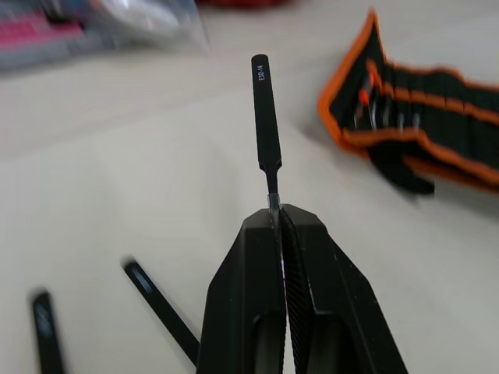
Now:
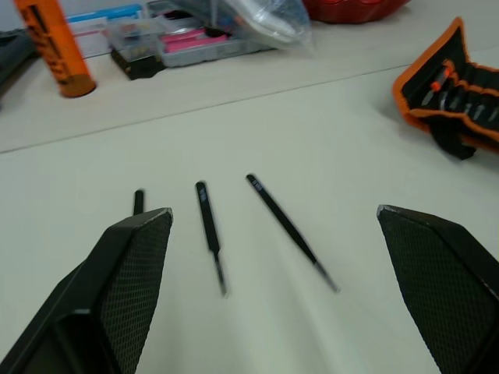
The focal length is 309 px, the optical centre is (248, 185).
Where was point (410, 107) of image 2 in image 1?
[341, 128]
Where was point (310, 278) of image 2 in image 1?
out of view
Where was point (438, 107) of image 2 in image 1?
[370, 124]
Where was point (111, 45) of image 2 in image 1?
out of view
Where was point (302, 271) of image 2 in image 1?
out of view
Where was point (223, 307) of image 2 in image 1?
out of view
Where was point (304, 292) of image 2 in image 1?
out of view
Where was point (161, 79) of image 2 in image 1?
out of view
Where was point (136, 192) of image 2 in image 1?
out of view
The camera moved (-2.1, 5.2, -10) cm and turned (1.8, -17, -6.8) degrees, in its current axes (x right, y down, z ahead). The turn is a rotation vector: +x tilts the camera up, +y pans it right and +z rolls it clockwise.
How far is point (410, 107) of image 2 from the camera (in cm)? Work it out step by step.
In image 1: (341, 128)
Lens distortion: small
Without the rotation = (341, 128) rotated by (-1.8, 17, 6.8) degrees = (460, 149)
Parallax in x = 460 - 410 = 50 px
Pixels from centre = 460 - 248 = 212 px
Depth = (focal length × move right - pixels from centre × move ahead) / parallax = (309 × (-2.1) - 212 × (-10)) / 50 = (-648.9 - (-2120)) / 50 = 1471.1 / 50 = 29.4 cm
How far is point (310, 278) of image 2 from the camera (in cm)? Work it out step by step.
In image 1: out of view, so can't triangulate
Depth by eye ≈ 20.0 cm
